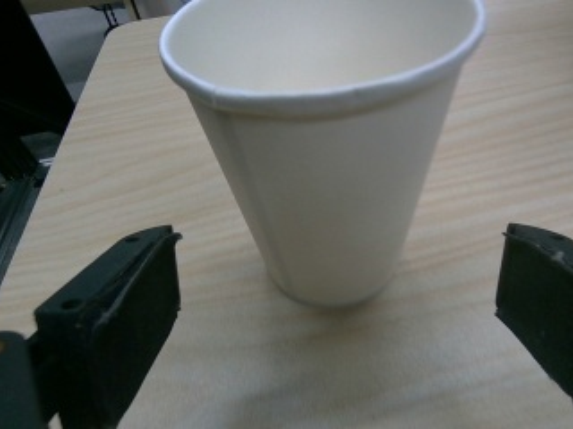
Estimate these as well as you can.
| depth to the white paper cup near (323, 168) | 8 centimetres. |
| point (97, 193) distance from lens | 19 centimetres. |
| point (432, 120) camera depth | 8 centimetres. |
